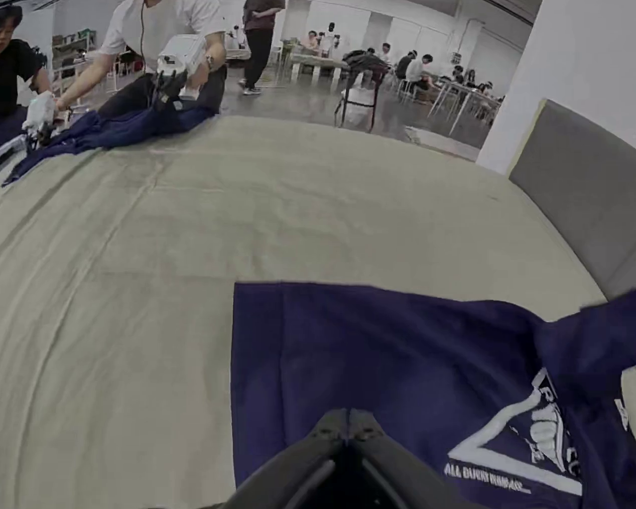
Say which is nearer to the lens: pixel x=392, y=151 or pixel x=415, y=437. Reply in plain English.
Weighing pixel x=392, y=151 against pixel x=415, y=437 for camera distance, the nearer is pixel x=415, y=437.
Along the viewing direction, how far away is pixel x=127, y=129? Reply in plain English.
From the lens, pixel x=127, y=129 is about 64.9 centimeters away.
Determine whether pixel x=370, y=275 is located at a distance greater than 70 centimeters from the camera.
no
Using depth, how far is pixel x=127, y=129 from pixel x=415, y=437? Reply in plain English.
The distance from pixel x=127, y=129 to pixel x=415, y=437 is 92.0 centimeters.
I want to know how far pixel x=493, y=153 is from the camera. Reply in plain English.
Looking through the camera, pixel x=493, y=153 is about 126.2 centimeters away.
